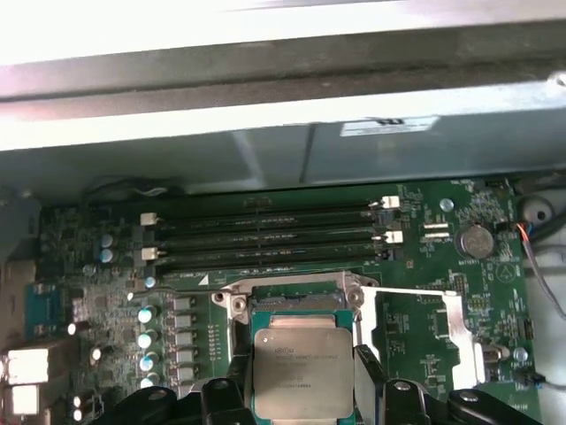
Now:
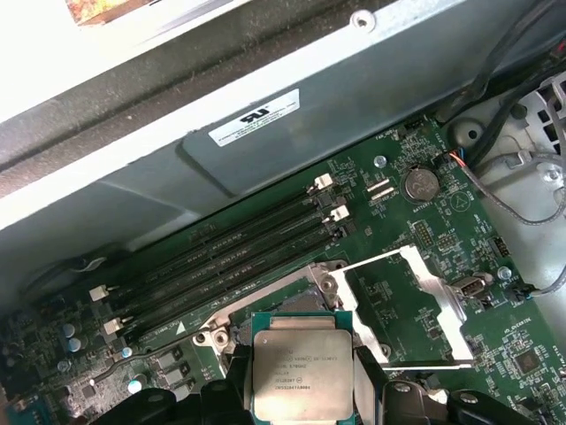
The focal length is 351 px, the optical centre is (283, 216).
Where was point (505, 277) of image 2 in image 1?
[519, 359]
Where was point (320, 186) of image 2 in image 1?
[386, 205]
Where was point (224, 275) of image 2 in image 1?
[263, 249]
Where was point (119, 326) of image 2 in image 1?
[154, 256]
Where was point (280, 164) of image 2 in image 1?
[361, 170]
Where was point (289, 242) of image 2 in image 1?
[334, 244]
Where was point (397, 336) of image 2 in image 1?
[397, 369]
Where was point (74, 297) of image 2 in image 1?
[120, 213]
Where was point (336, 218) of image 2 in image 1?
[389, 240]
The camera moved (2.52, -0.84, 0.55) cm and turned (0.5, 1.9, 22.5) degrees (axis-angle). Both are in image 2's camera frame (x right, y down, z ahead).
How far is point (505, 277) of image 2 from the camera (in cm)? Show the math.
Same point in image 1: (519, 359)
Lens distortion: small
With the camera's turn undone = (519, 359) rotated by (-0.5, -1.9, -22.5) degrees = (539, 262)
Shift in x = 539 - 505 = 34 px
Pixels from centre = 539 - 283 = 256 px
Depth = (focal length * move right - pixels from centre * move ahead) / shift = (351 * 2.52 - 256 * 0.55) / 34 = (884.52 - 140.8) / 34 = 743.72 / 34 = 21.9 cm
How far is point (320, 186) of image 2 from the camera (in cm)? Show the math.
Same point in image 1: (386, 205)
Lens distortion: small
With the camera's turn undone = (386, 205) rotated by (-0.5, -1.9, -22.5) degrees = (362, 172)
Shift in x = 362 - 320 = 42 px
Pixels from centre = 362 - 283 = 79 px
Depth = (focal length * move right - pixels from centre * move ahead) / shift = (351 * 2.52 - 79 * 0.55) / 42 = (884.52 - 43.45) / 42 = 841.07 / 42 = 20.0 cm
